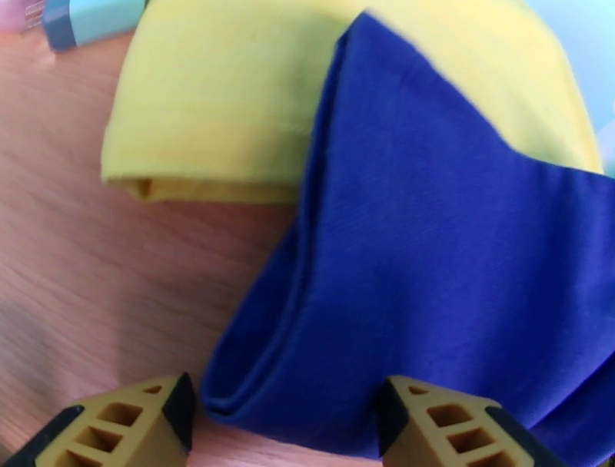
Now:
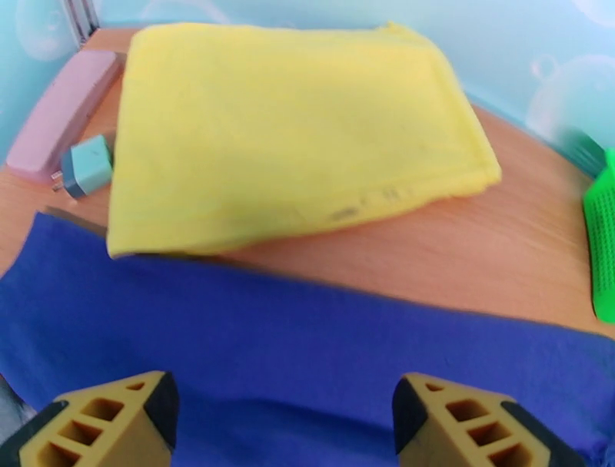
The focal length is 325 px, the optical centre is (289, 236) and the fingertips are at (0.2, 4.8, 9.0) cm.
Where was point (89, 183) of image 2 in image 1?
[91, 24]
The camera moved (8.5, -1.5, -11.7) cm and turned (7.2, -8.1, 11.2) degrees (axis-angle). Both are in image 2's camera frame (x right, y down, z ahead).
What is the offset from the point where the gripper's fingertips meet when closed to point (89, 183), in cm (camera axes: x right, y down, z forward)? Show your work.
In image 1: (91, 24)
Lens distortion: too large to triangulate
Depth by eye ≈ 22.8 cm
Right of the camera ≈ -16.7 cm
Down from the camera ≈ -4.4 cm
From the fingertips = (right, down, depth) - fingertips = (-16.7, -4.4, 22.8) - (0.2, 4.8, 9.0) = (-16.9, -9.2, 13.8) cm
Between the fingers? no
